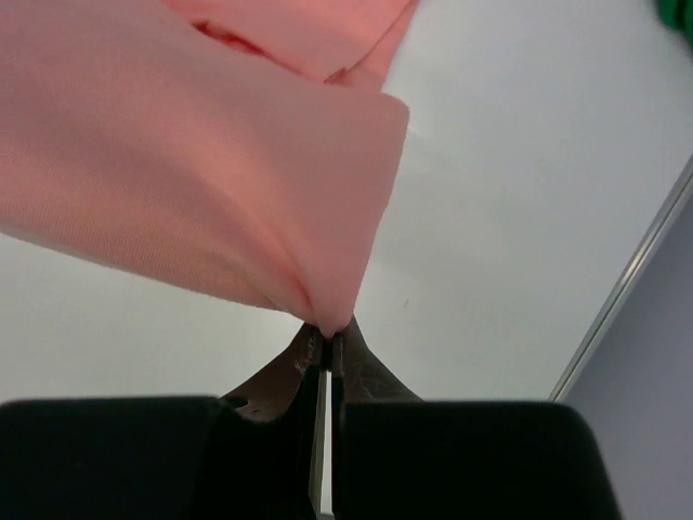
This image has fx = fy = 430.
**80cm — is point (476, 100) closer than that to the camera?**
yes

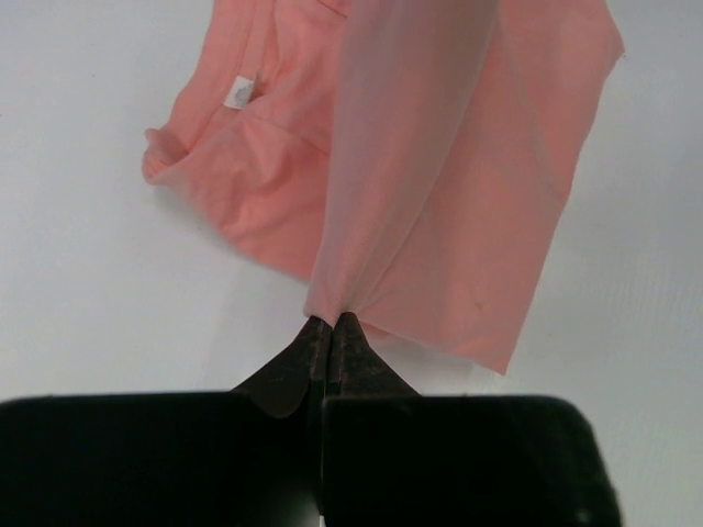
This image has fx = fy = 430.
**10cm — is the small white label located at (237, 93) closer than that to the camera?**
no

